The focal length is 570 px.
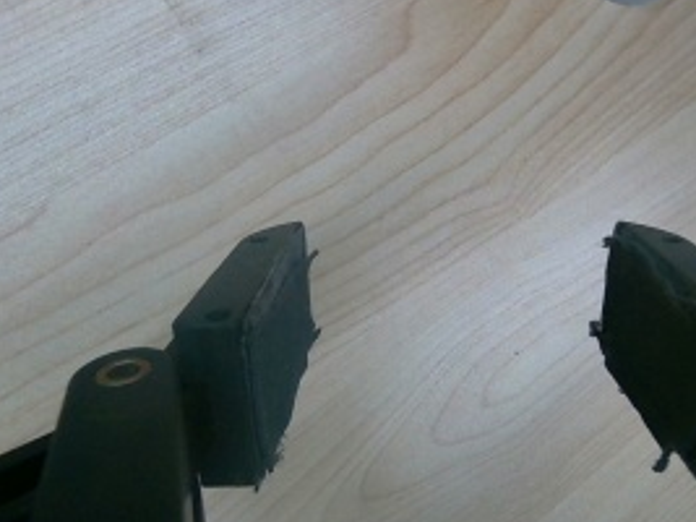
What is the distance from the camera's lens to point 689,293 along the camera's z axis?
0.261 ft

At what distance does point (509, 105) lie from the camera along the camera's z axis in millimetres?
200

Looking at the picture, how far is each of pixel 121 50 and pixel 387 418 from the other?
5.64 inches

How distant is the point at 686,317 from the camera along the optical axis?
78 millimetres

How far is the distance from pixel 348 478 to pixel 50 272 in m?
0.111

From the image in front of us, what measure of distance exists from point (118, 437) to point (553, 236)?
0.553 feet

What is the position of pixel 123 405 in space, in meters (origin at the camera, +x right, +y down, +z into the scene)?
(-0.027, 0.017, 0.071)

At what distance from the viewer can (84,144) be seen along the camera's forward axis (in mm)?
183

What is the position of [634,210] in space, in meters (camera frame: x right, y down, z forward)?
(0.109, -0.019, 0.203)

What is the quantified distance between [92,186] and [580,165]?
0.537 feet

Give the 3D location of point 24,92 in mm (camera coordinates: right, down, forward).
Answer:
(-95, -50, 182)

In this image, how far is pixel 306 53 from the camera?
192 mm

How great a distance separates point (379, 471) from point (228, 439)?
0.116m

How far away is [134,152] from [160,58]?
0.031 meters

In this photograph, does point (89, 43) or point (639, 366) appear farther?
point (89, 43)

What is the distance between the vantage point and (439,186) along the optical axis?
19.5 cm

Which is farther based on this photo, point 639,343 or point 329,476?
point 329,476

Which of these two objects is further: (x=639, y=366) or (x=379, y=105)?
(x=379, y=105)

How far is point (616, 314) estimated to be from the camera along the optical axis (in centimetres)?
10.2

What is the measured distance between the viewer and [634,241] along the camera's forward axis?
0.097 metres

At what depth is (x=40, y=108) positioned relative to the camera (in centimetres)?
18.2
